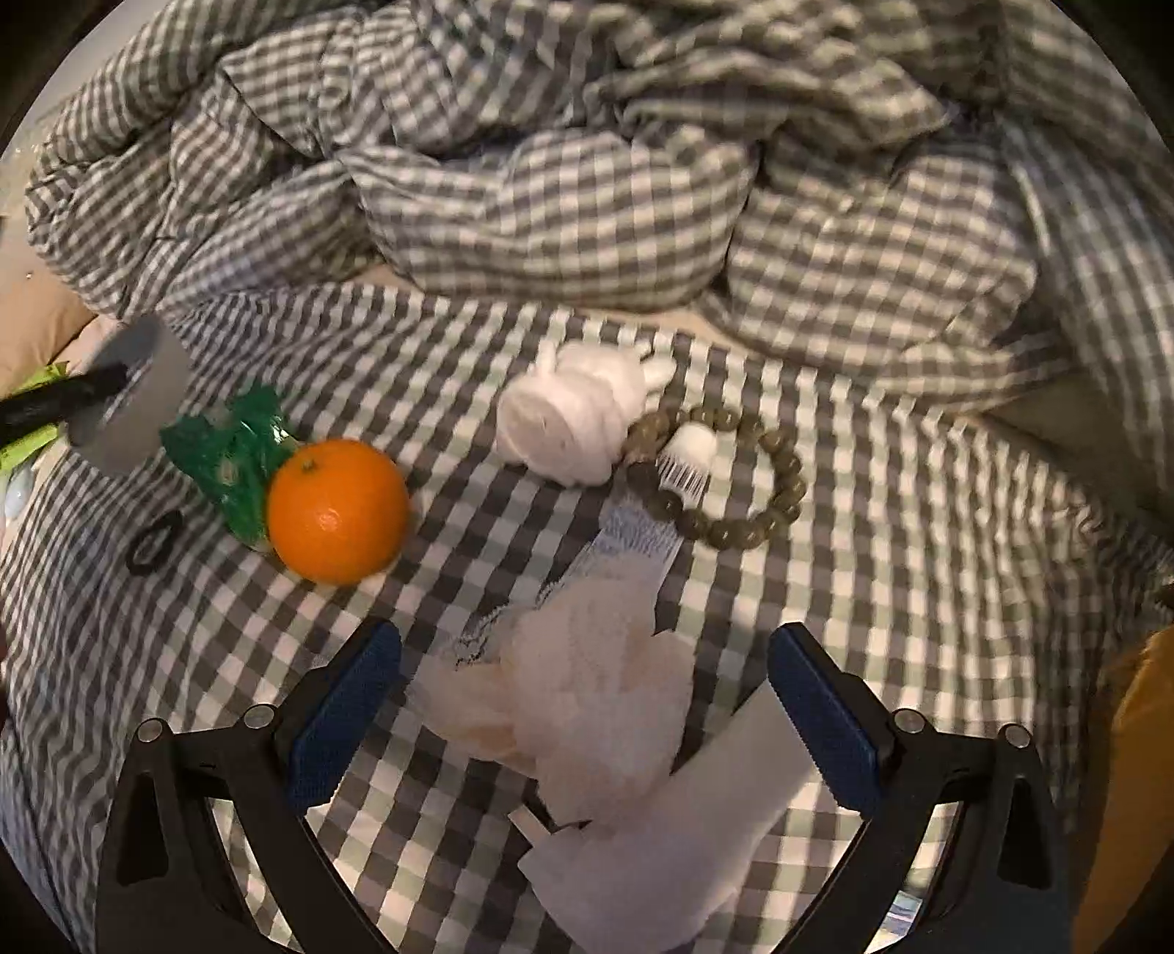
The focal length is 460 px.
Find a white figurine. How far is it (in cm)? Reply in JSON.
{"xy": [573, 418], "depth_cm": 15.5}
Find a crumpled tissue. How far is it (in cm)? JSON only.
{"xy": [595, 690], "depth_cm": 10.4}
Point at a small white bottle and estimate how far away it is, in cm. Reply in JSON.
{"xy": [687, 462], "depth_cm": 17.3}
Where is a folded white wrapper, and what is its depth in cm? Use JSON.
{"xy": [661, 859], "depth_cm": 7.9}
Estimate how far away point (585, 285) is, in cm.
22.5
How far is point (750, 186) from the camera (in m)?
0.19
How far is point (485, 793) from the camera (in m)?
0.11
